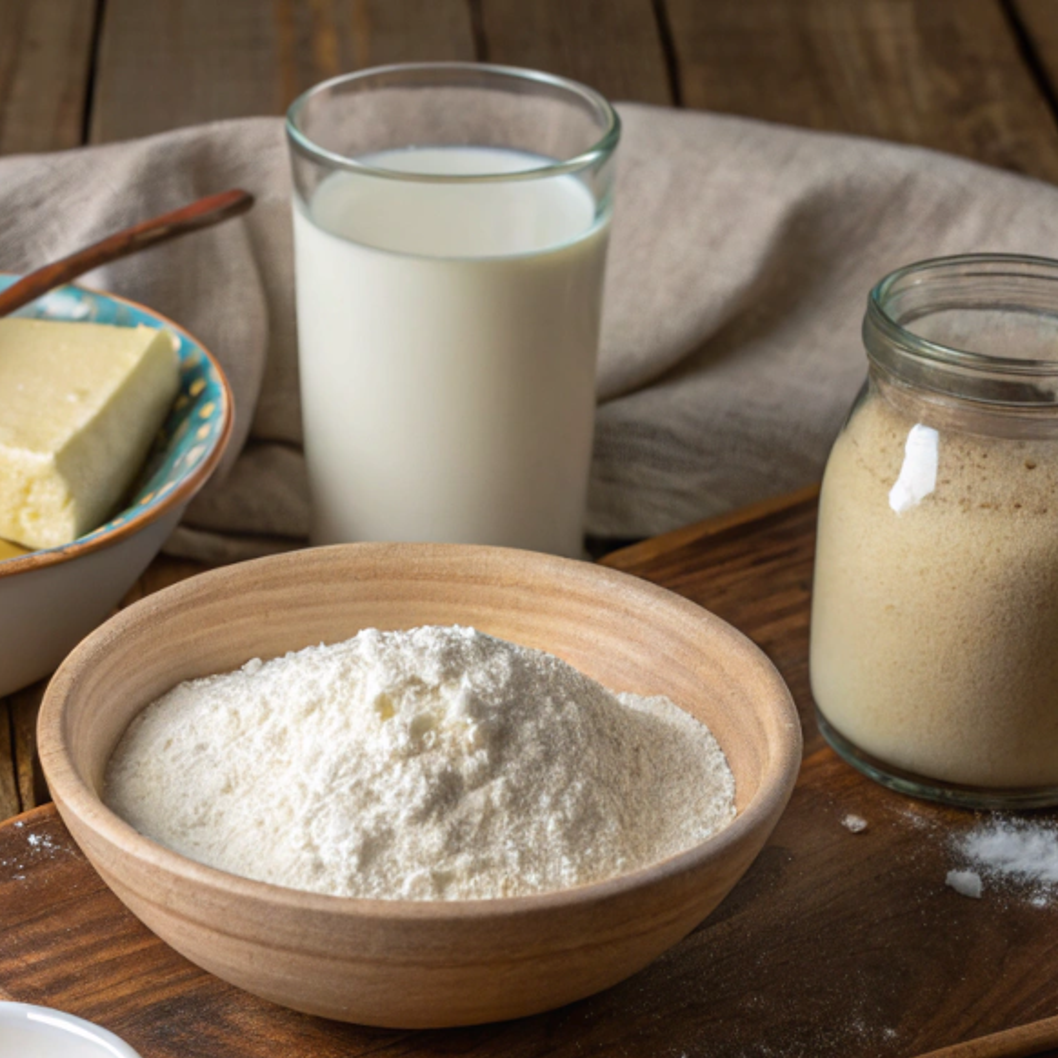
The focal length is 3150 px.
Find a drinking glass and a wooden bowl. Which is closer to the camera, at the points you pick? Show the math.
Drinking glass: pixel (449, 300), depth ≈ 88.8 cm
Wooden bowl: pixel (419, 931), depth ≈ 67.8 cm
Compare the depths: 67.8 < 88.8
Closer to the camera: wooden bowl
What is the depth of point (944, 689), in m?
0.80
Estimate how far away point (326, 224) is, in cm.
90.4
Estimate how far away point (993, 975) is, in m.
0.76
